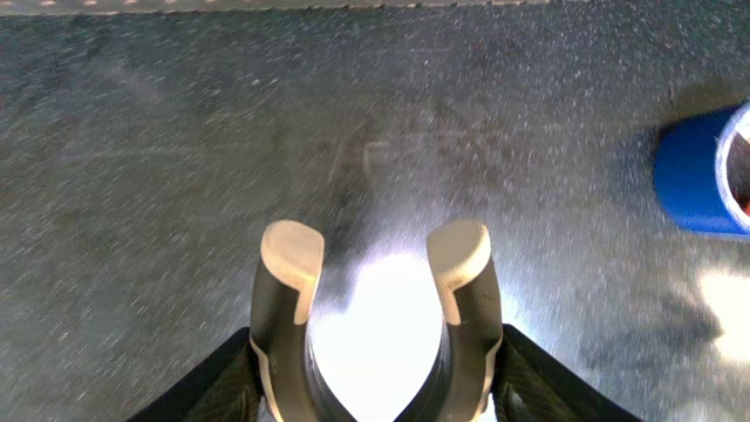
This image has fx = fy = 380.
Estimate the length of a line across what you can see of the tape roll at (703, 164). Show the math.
Physical span ≈ 8.4 cm
Edge pixels: (701, 114), (701, 233)
Span in the image = 233 - 114 = 119 px
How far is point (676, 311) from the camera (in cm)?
28.3
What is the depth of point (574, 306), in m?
0.278
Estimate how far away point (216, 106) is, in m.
0.264
